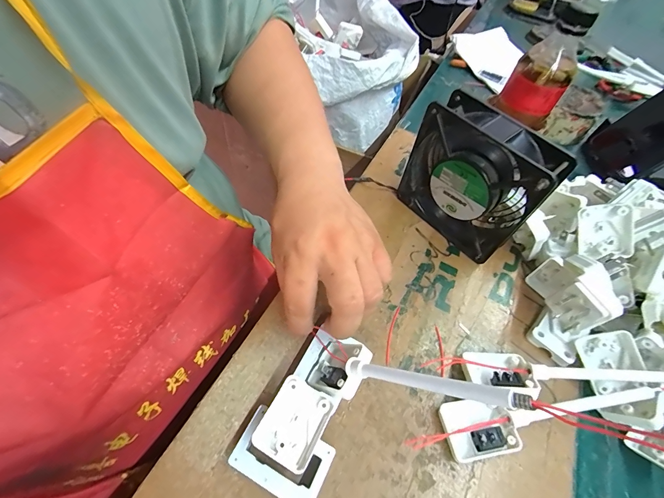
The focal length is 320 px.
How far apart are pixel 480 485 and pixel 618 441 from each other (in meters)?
0.119

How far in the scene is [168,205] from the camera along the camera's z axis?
217 mm

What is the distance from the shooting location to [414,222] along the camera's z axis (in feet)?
1.145

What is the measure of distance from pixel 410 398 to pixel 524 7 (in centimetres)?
89.9

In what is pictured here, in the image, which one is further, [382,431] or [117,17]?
[382,431]

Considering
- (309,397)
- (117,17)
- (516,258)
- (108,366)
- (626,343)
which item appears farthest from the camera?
(516,258)

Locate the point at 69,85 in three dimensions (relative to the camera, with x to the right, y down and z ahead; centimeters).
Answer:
(-13.0, -8.1, 15.8)

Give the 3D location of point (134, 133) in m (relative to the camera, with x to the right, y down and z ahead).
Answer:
(-0.111, -0.065, 0.180)

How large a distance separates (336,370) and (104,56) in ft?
0.769

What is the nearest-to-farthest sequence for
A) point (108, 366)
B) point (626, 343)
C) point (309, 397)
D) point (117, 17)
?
point (117, 17), point (108, 366), point (309, 397), point (626, 343)

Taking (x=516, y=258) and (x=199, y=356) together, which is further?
(x=516, y=258)

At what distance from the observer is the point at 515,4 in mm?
723

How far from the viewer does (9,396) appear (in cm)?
17.7

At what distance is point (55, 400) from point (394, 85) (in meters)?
0.537

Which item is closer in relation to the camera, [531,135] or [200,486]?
[200,486]

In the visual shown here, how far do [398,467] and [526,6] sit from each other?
0.943 meters

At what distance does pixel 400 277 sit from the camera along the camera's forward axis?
31.0 centimetres

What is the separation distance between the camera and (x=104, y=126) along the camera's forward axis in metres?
0.170

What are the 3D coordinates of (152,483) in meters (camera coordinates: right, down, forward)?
(-0.118, 0.154, 0.209)

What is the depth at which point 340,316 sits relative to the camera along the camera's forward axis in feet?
0.696

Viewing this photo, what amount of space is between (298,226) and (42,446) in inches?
8.12

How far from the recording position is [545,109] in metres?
0.355

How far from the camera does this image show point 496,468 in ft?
0.745
